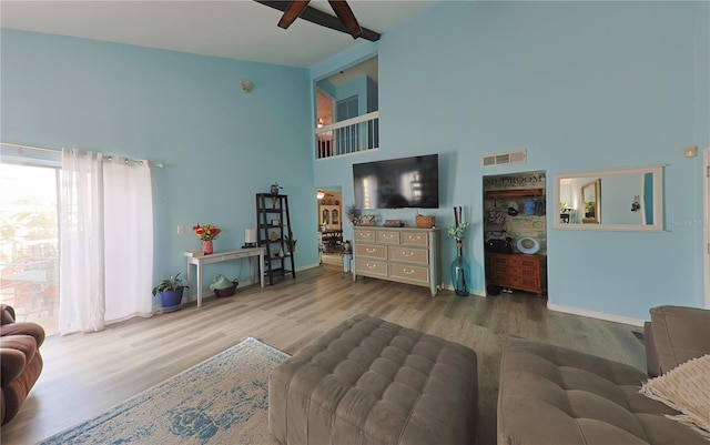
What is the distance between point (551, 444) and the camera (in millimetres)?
872

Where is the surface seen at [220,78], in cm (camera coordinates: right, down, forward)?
(-239, -255, 440)

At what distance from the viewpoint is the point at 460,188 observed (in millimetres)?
4121

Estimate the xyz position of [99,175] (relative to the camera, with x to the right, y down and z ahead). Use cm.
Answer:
(-318, -58, 309)

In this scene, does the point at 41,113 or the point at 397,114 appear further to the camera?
the point at 397,114

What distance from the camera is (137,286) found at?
3406 mm

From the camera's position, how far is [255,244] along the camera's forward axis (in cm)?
475

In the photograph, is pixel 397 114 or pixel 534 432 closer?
pixel 534 432

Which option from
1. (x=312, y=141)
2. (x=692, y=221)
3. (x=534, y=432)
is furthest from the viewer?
(x=312, y=141)

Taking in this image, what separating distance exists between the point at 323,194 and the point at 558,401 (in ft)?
31.0

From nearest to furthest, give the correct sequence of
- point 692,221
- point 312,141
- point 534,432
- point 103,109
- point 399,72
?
point 534,432, point 692,221, point 103,109, point 399,72, point 312,141

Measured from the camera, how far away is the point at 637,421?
3.31ft

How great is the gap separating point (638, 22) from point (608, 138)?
1243 millimetres

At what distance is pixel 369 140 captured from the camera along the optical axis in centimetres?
538

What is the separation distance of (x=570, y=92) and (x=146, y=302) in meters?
6.26

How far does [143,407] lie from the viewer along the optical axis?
69.7 inches

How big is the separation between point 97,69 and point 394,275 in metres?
5.13

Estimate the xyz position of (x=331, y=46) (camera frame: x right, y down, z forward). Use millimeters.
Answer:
(-482, -3563, 5020)

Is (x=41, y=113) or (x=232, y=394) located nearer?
(x=232, y=394)

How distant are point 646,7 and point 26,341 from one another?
6.52 meters

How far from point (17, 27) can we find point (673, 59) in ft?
23.3

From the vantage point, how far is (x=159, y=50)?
3.73 m

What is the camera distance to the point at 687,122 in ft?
8.57
